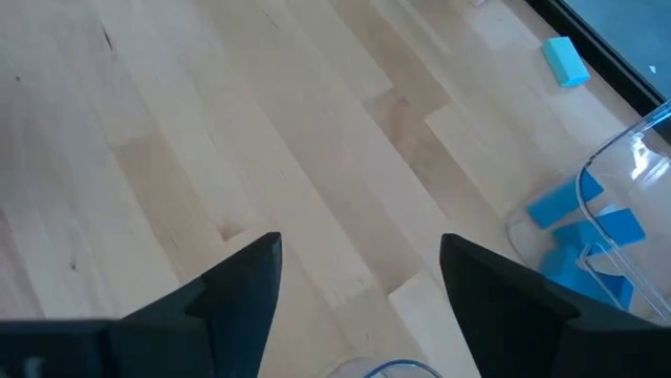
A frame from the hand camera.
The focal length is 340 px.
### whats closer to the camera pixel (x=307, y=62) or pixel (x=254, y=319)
pixel (x=254, y=319)

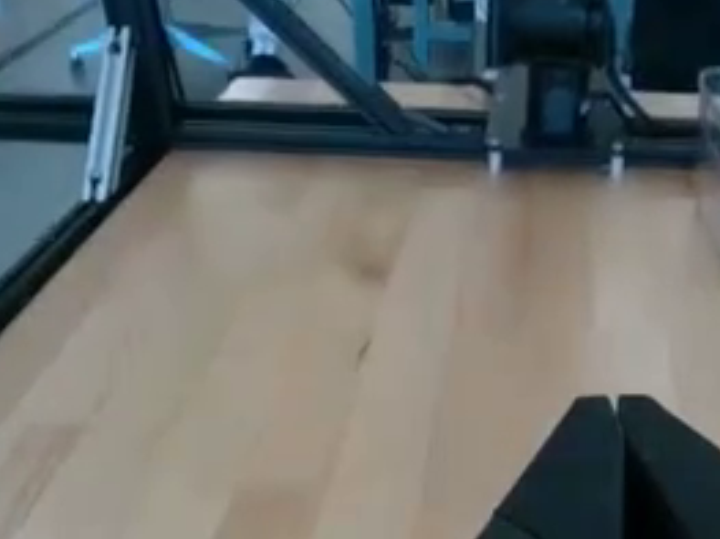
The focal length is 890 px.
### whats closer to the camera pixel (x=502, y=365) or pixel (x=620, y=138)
pixel (x=502, y=365)

